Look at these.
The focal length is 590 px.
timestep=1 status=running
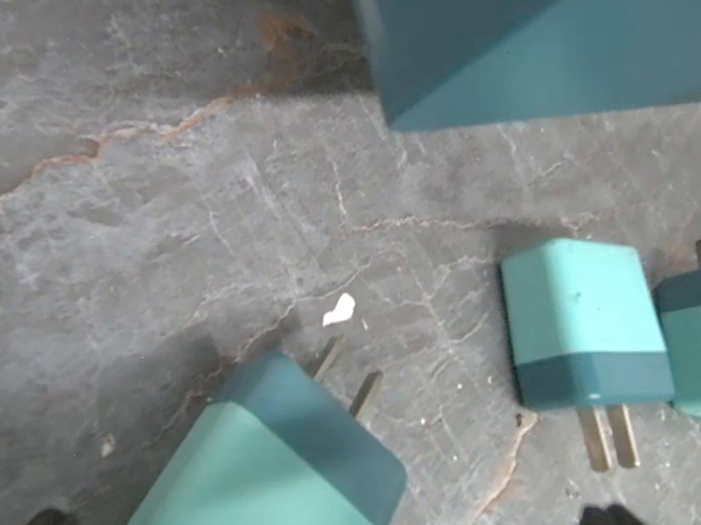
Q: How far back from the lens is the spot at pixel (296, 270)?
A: 15.7 cm
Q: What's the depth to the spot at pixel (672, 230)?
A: 25.0 cm
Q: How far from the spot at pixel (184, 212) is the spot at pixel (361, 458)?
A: 6.9 cm
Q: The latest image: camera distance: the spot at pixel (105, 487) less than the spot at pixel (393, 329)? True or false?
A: true
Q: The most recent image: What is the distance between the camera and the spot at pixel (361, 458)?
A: 12.4 cm
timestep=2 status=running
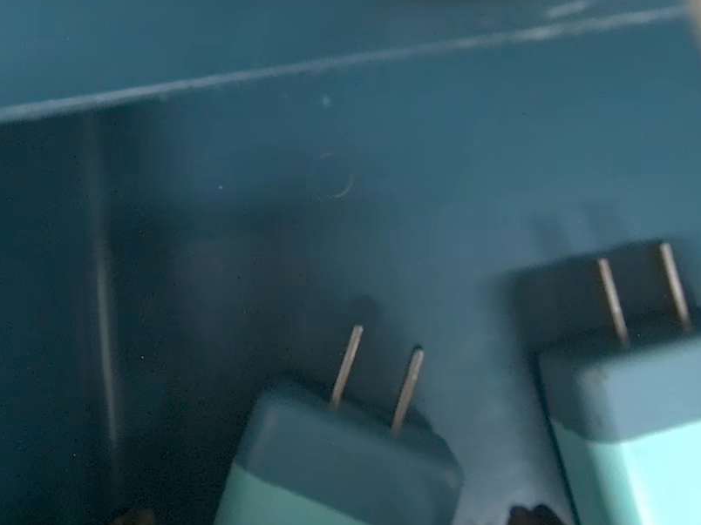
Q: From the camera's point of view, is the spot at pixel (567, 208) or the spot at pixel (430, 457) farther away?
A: the spot at pixel (567, 208)
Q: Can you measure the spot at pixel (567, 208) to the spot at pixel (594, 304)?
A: 2.1 cm
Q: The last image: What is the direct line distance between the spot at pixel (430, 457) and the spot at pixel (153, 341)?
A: 6.7 cm
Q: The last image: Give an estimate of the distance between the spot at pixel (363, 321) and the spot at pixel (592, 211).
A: 5.9 cm
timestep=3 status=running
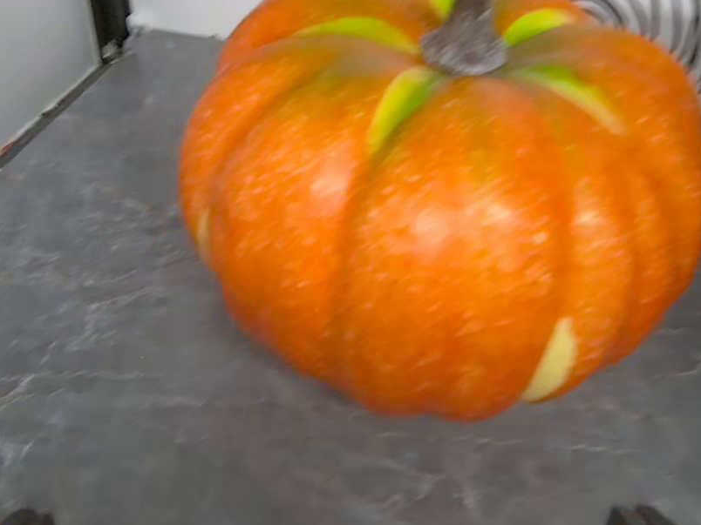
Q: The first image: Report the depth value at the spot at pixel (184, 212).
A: 14.5 cm
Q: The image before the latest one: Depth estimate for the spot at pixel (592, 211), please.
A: 13.9 cm
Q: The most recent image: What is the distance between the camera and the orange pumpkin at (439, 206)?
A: 18.2 cm
